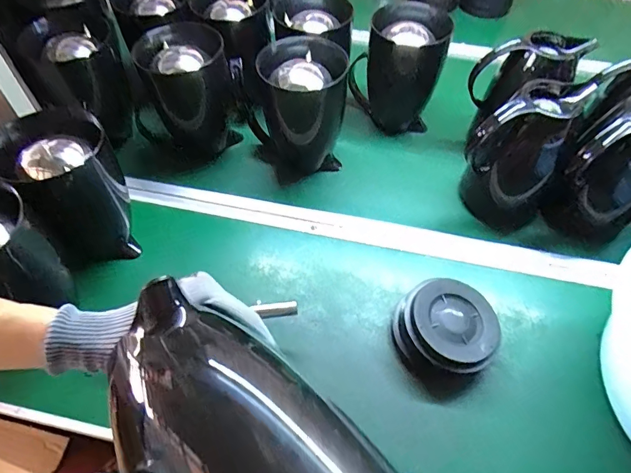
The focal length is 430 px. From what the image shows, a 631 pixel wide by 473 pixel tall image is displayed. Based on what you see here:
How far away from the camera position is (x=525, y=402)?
52.9cm

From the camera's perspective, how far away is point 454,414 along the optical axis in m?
0.520

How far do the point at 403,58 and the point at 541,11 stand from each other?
51.1cm

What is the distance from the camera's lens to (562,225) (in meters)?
0.672

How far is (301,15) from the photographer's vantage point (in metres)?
0.729

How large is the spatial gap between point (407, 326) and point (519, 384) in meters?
0.154

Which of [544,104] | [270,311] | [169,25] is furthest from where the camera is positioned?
[169,25]

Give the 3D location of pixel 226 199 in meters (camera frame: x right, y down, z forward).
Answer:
(-0.141, -0.059, 0.685)

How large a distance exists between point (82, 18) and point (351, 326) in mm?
645

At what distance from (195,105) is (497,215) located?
1.720 feet

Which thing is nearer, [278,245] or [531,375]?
[531,375]

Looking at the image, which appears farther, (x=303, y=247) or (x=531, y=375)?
(x=303, y=247)

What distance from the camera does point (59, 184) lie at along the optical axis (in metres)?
0.482

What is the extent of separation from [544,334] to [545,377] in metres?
0.057

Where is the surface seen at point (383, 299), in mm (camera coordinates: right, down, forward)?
(94, 87, 599)

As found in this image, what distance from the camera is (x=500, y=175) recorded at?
63.6 centimetres

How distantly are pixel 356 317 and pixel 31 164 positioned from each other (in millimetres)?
446

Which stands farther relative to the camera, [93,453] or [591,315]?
[591,315]

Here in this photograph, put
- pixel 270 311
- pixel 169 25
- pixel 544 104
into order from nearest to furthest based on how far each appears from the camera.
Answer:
1. pixel 270 311
2. pixel 544 104
3. pixel 169 25

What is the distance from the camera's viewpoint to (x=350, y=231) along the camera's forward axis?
2.219ft

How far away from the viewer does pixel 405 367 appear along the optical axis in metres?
0.546

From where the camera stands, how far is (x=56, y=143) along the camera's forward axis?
1.678ft

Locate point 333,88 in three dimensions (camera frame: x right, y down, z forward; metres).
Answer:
(0.026, -0.212, 0.619)
